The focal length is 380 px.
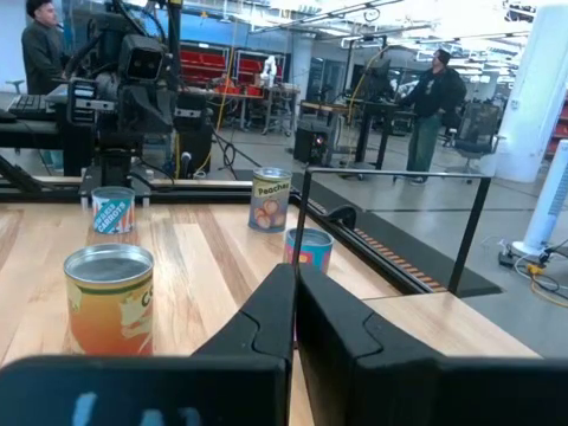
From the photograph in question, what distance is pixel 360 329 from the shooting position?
6.7 cm

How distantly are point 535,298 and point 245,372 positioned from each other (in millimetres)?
2694

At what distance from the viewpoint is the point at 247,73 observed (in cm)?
488.2

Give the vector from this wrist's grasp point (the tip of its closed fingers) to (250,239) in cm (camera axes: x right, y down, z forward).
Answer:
(-5.8, 2.5, 52.4)

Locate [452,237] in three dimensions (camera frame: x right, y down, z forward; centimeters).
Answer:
(129.1, 18.7, 306.6)

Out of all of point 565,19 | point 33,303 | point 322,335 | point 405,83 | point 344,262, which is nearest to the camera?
point 322,335

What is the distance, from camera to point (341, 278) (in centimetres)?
54.9

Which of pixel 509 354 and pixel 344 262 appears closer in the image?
pixel 509 354

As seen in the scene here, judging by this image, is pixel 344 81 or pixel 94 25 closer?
pixel 94 25

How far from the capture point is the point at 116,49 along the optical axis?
511mm

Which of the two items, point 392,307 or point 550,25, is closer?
point 392,307

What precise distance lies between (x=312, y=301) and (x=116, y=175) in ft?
2.257

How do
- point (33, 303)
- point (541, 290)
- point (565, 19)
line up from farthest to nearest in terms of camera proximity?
point (565, 19) > point (541, 290) > point (33, 303)

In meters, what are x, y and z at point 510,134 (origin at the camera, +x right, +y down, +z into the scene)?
(2.535, -0.884, 4.511)

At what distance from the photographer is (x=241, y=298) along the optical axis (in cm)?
45.4

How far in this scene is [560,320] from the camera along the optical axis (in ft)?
6.820

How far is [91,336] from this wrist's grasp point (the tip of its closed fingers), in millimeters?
241

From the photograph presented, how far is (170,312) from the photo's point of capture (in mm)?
402

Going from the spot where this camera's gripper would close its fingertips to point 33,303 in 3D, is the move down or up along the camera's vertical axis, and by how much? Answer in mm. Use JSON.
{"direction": "down", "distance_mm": 78}

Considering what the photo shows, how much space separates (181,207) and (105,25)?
0.348 m

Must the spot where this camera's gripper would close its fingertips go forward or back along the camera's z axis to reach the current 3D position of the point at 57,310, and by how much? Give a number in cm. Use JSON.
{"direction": "forward", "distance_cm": 27.1}

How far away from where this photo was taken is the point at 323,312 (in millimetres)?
75

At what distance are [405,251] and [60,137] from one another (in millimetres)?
2236

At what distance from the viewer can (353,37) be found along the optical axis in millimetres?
4908

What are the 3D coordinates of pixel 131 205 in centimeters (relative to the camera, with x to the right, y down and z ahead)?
(-24.2, -1.2, 59.4)

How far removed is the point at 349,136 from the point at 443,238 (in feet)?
7.180

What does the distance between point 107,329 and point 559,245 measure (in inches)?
134.15
